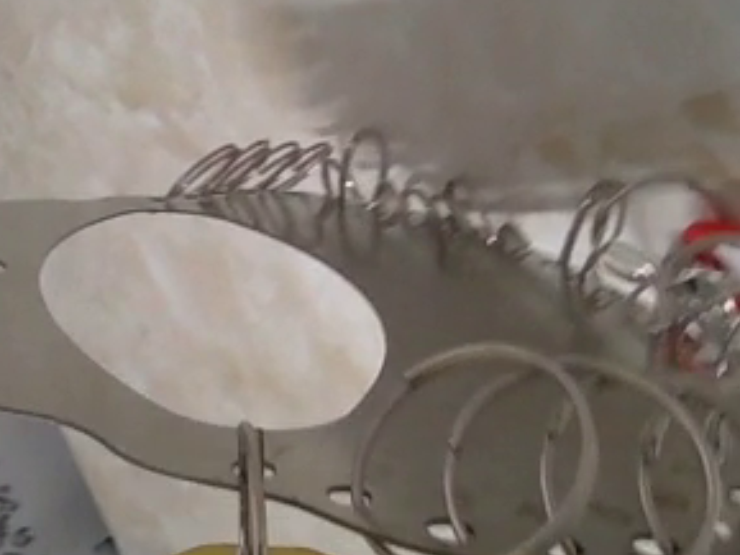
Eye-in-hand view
[request] So how far is the spot at pixel x=90, y=126 from the spot at pixel x=375, y=343?
[a] 0.22 metres
[b] 0.45 metres
[c] 0.15 metres
[d] 0.31 metres
[reply] c
[request] Ranking the spot at pixel x=280, y=54 and the spot at pixel x=172, y=326 by distance from the camera, which comes out farther?
[a] the spot at pixel x=280, y=54
[b] the spot at pixel x=172, y=326
[reply] b
[request] For this image, determine the depth of the spot at pixel x=198, y=83.
[a] 0.16 metres
[b] 0.30 metres
[c] 0.57 metres
[reply] b
[request] How far into the scene is the spot at pixel x=559, y=228, counting from the camera?
[a] 0.02 metres
[b] 0.05 metres
[c] 0.22 metres
[d] 0.10 metres
[reply] c
[request] What's the length of the vector from the spot at pixel x=559, y=228 to the spot at pixel x=280, y=54?
[a] 0.06 metres
[b] 0.14 metres
[c] 0.09 metres
[d] 0.23 metres
[reply] c
